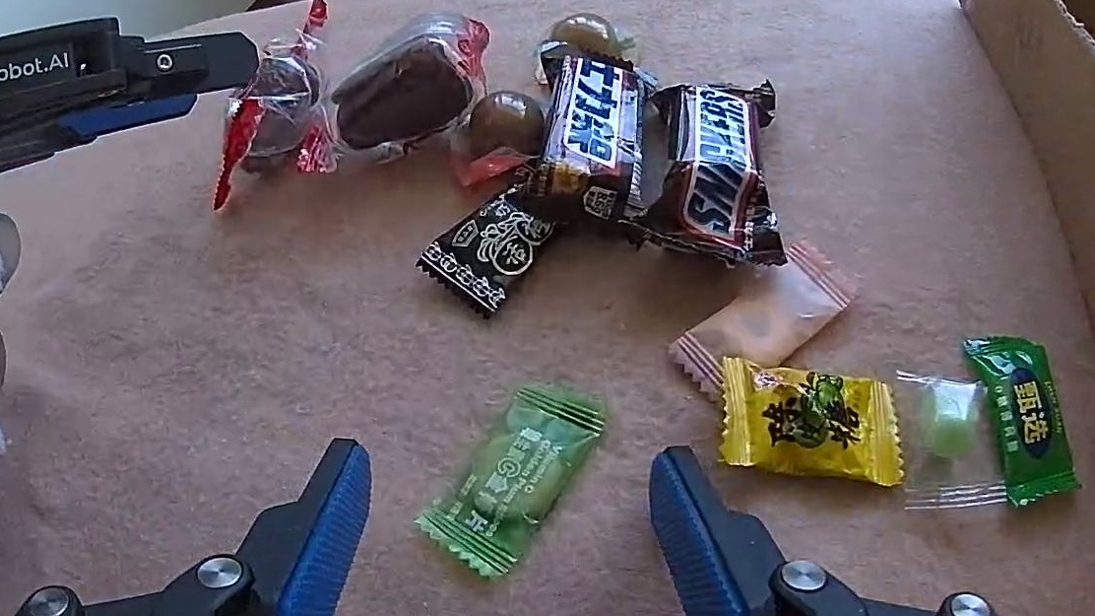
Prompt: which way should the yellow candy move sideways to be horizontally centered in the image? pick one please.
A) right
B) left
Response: B) left

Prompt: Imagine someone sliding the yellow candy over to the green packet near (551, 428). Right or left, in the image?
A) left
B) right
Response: A) left

